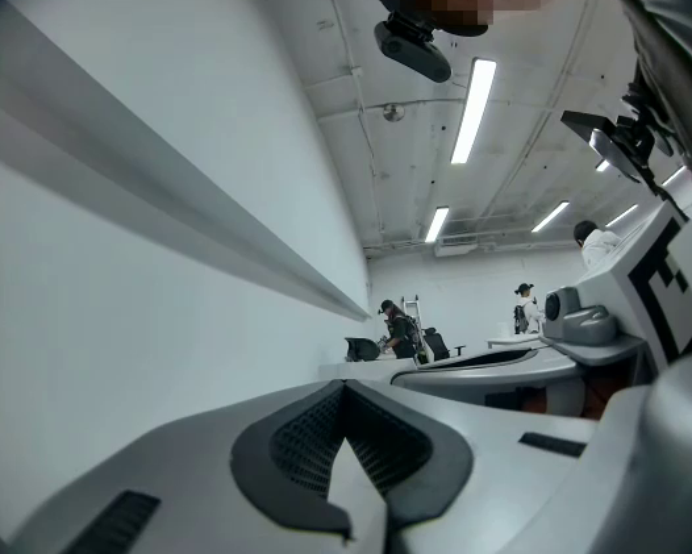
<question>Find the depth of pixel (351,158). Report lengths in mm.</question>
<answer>around 2229 mm</answer>
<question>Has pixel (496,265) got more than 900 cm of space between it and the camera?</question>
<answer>nope</answer>
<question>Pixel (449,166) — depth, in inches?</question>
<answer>around 97.3 in</answer>
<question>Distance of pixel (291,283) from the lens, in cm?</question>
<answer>around 114.7 cm</answer>
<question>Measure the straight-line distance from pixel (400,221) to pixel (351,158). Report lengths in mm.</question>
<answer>around 1703 mm</answer>
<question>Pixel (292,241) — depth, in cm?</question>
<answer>around 87.7 cm</answer>
